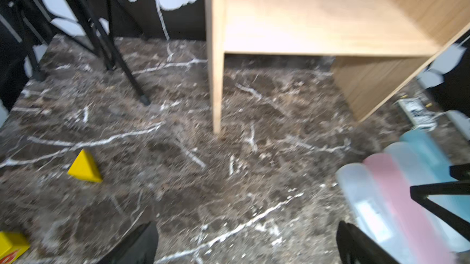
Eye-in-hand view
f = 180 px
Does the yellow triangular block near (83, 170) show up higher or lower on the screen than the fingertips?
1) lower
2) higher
2
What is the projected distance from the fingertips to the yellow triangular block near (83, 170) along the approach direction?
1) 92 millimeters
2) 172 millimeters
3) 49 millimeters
2
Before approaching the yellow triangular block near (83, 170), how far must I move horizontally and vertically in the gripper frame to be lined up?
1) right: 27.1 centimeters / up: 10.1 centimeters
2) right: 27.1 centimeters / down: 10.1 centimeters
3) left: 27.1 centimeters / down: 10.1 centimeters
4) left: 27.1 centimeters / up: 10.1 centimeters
3
